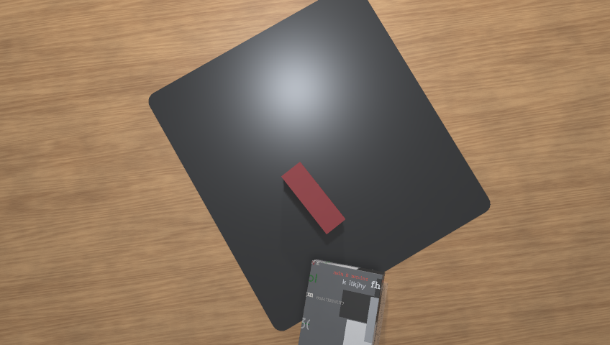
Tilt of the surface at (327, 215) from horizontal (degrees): 0 deg
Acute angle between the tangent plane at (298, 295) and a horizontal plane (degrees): 0 deg
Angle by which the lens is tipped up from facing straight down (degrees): 4 deg
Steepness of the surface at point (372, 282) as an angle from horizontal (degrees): 15 deg
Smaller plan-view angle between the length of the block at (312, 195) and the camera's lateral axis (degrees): 52 deg
